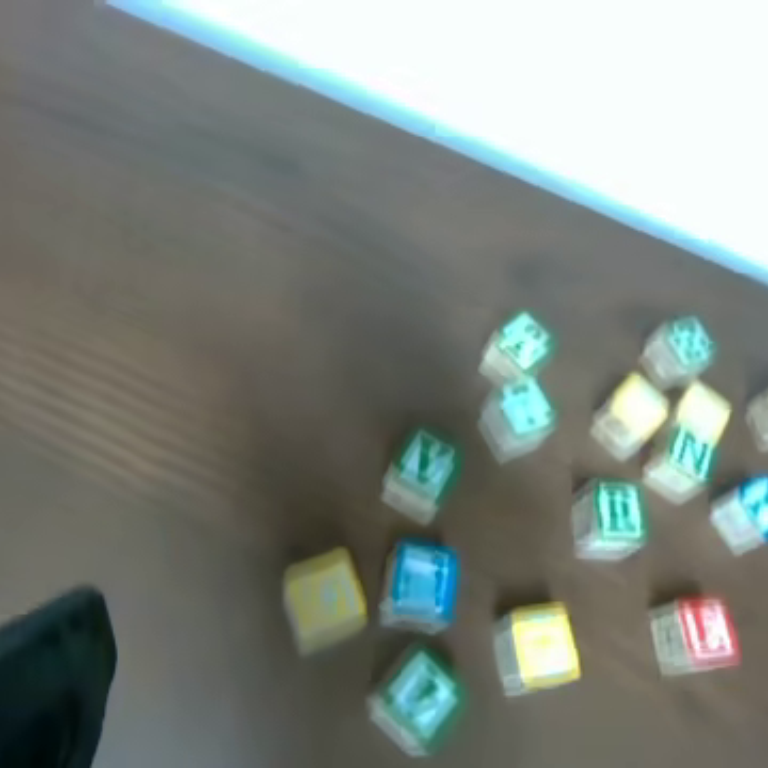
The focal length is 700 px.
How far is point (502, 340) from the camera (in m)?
0.421
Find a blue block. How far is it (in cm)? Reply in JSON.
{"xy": [421, 581], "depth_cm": 33.1}
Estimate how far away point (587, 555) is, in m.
0.394
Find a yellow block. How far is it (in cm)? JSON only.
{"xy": [323, 598], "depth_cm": 31.7}
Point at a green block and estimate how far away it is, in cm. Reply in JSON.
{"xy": [419, 688], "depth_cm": 30.8}
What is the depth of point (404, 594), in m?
0.326
